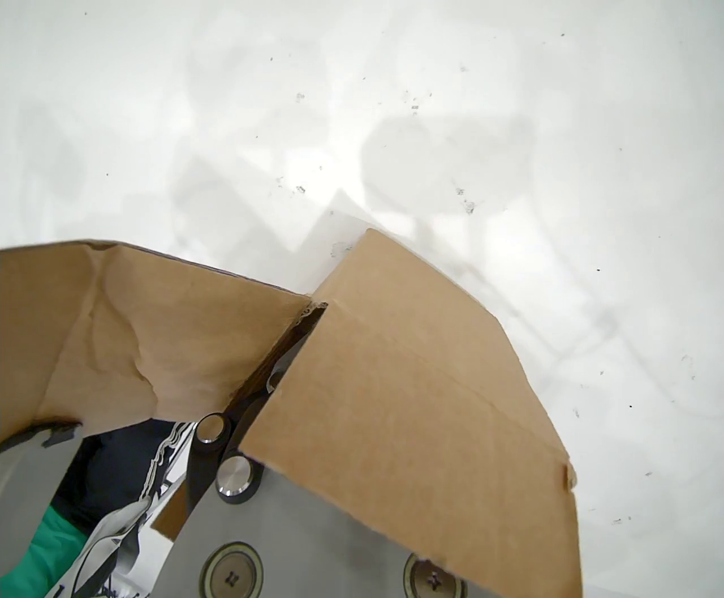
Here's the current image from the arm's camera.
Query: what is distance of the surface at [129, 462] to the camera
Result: 59.3 centimeters
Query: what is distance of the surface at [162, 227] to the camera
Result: 17.0 centimeters
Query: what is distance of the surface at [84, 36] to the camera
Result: 13.2 centimeters
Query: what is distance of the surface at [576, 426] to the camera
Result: 16.4 centimeters
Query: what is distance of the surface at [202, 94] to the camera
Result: 13.6 centimeters
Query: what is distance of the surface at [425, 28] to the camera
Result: 10.8 centimeters
